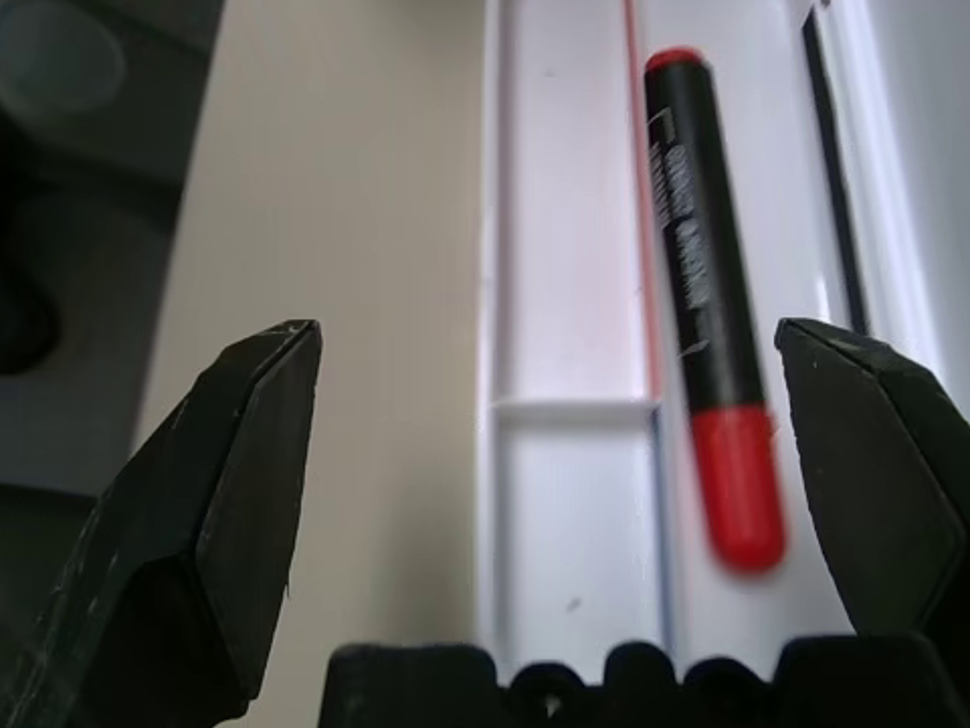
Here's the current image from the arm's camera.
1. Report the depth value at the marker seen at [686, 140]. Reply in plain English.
The z-distance from the camera to the marker seen at [686, 140] is 187 mm.
